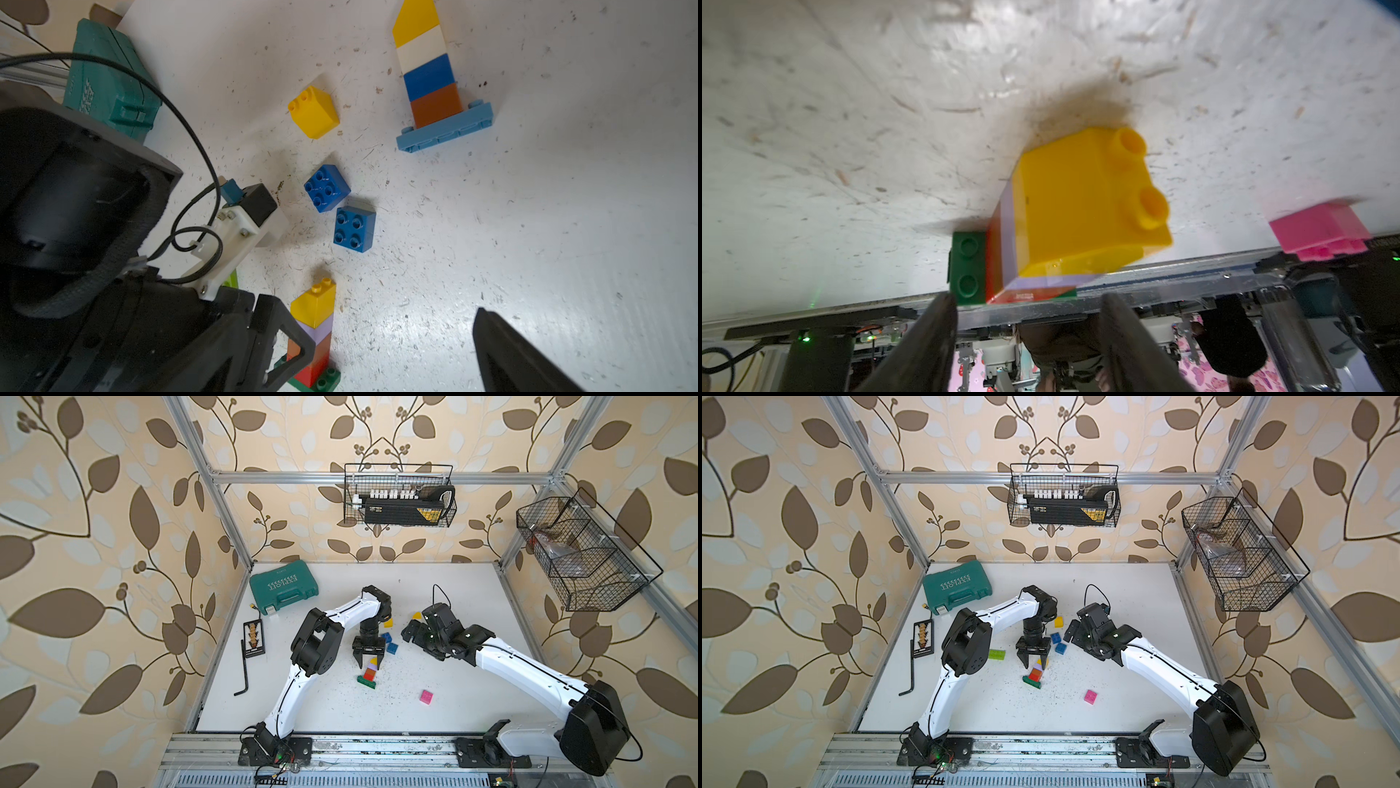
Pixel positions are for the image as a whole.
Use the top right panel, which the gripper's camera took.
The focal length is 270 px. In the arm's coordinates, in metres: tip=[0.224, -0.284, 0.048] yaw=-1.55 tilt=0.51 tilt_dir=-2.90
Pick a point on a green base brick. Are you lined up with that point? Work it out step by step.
Green base brick: at (968, 269)
Where the gripper would land: (1018, 206)
Offset right in the image ≈ -0.026 m
Offset up in the image ≈ -0.025 m
Image right, in the arm's axes = (cos(yaw), sin(yaw)) = (cos(-1.55), sin(-1.55)) = (0.021, -1.000)
Image up, in the arm's axes = (-sin(yaw), cos(yaw)) = (1.000, 0.021)
Move = offset right × image right + offset up × image up = -0.026 × (0.021, -1.000) + (-0.025) × (1.000, 0.021) = (-0.026, 0.025) m
New position = tip + move = (0.224, -0.284) + (-0.026, 0.025) = (0.198, -0.259) m
Length of the move = √((-0.026)² + 0.025²) = 0.036 m
Lined up (within 0.02 m)? 0.036 ≥ 0.02, so no
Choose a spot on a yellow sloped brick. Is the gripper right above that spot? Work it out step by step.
Yellow sloped brick: at (1078, 206)
Where the gripper would land: (1018, 206)
Offset right in the image ≈ 0.016 m
Offset up in the image ≈ 0.043 m
Image right, in the arm's axes = (cos(yaw), sin(yaw)) = (cos(-1.55), sin(-1.55)) = (0.021, -1.000)
Image up, in the arm's axes = (-sin(yaw), cos(yaw)) = (1.000, 0.021)
Move = offset right × image right + offset up × image up = 0.016 × (0.021, -1.000) + 0.043 × (1.000, 0.021) = (0.043, -0.015) m
New position = tip + move = (0.224, -0.284) + (0.043, -0.015) = (0.267, -0.299) m
Length of the move = √(0.043² + (-0.015)²) = 0.046 m
Lined up (within 0.02 m)? 0.046 ≥ 0.02, so no
